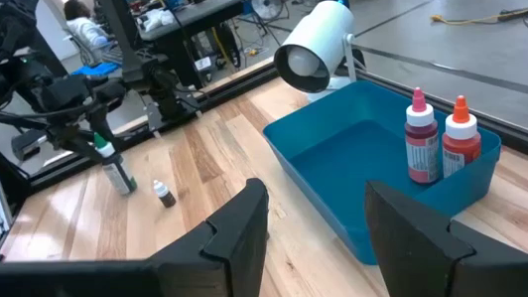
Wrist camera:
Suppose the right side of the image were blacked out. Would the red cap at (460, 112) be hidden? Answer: yes
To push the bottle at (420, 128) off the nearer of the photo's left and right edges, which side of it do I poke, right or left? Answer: left
